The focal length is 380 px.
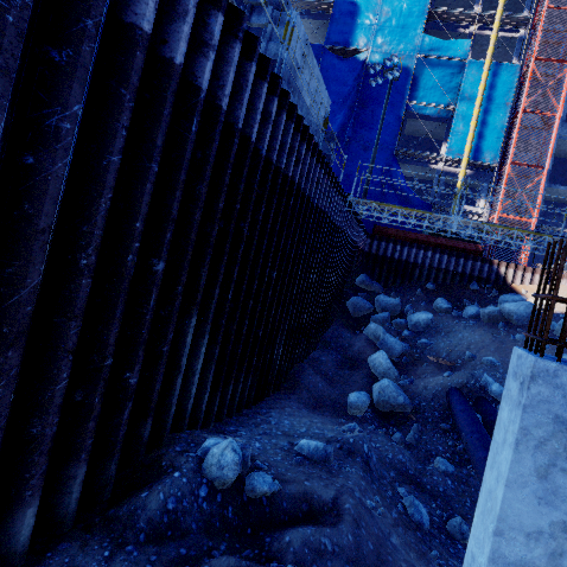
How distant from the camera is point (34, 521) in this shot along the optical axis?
3841 millimetres

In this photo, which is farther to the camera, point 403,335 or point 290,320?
point 403,335

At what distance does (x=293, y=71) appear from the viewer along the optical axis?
322 inches

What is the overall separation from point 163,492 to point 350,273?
17.1m

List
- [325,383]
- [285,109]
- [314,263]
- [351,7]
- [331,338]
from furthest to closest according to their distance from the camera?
1. [351,7]
2. [331,338]
3. [325,383]
4. [314,263]
5. [285,109]

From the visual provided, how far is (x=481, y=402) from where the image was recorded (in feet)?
40.8

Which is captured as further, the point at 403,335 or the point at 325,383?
the point at 403,335

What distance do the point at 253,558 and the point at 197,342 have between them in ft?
8.96

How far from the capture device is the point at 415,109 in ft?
98.3

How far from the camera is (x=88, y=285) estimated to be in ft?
11.3

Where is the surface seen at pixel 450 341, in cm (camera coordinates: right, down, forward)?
(813, 274, 1792)

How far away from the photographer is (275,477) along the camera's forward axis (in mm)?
5394

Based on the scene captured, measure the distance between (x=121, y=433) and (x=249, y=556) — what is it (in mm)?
1914

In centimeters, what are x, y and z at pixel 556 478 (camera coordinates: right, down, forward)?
(236, 167, 318)

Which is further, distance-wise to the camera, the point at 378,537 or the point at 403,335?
the point at 403,335

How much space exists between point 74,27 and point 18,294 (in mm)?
1946

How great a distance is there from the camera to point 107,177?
10.9 ft

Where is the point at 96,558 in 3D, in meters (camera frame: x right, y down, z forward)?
(-1.70, 2.52, 3.82)

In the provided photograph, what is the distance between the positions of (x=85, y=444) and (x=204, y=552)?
1.65m

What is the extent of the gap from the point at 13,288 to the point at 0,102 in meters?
1.25

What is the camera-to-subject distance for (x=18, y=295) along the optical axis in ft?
9.52

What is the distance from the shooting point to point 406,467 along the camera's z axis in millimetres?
9209

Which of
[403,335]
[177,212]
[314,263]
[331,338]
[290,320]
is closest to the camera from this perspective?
[177,212]
